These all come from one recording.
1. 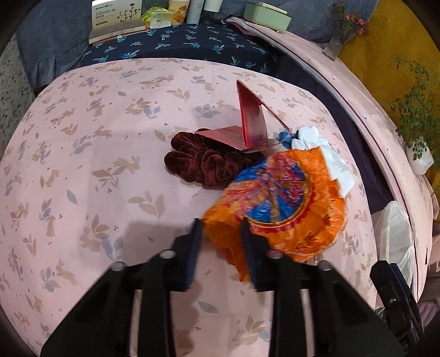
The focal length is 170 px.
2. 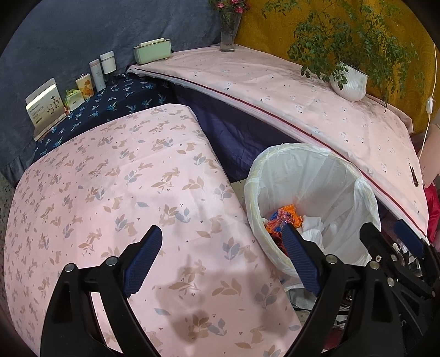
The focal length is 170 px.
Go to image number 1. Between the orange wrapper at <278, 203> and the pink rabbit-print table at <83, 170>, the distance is 18.8 cm.
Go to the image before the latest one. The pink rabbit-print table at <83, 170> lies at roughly 13.3 cm from the camera.
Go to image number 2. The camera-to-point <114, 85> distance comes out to 69.6 cm.
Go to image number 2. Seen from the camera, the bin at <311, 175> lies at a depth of 34.2 cm.
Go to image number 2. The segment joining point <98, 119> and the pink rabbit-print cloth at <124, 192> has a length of 48.3 cm.
